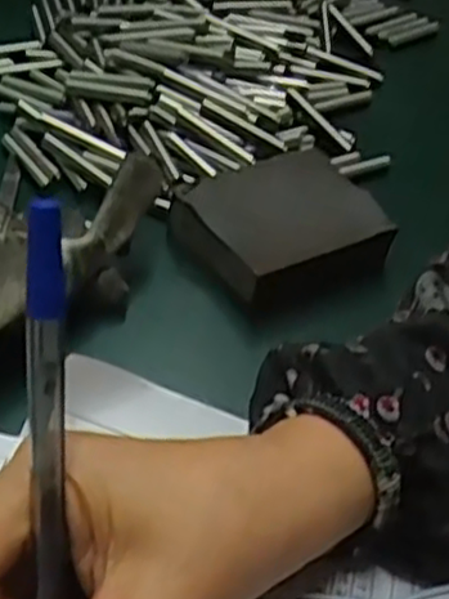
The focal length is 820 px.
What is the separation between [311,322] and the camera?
360 millimetres

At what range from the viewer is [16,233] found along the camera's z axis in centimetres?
31.1

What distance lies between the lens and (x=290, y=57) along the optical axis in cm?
50.6

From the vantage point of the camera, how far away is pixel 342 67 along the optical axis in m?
0.517

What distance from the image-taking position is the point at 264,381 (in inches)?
11.03

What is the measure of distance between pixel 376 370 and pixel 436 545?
0.054m

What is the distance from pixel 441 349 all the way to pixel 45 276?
136 mm

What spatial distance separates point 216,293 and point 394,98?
0.216 meters

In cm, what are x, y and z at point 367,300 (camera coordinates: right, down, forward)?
(6.3, 0.2, 37.4)

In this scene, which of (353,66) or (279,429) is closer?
(279,429)

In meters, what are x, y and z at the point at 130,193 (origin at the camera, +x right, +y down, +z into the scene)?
(-0.039, -0.043, 0.346)

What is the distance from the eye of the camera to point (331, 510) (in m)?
0.221

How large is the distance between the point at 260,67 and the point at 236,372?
213 mm

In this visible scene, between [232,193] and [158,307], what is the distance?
0.208 feet

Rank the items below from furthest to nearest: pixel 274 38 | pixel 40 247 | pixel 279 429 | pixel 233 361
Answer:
1. pixel 274 38
2. pixel 233 361
3. pixel 279 429
4. pixel 40 247

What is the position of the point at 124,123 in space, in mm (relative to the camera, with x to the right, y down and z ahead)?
(-50, -85, 416)

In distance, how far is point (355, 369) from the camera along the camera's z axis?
0.815 ft

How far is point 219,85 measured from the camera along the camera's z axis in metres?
0.447

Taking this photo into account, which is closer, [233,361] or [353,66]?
[233,361]

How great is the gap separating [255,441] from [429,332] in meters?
0.069

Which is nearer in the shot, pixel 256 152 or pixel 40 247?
pixel 40 247

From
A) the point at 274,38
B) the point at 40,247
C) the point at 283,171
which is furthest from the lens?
the point at 274,38

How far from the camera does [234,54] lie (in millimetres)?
480
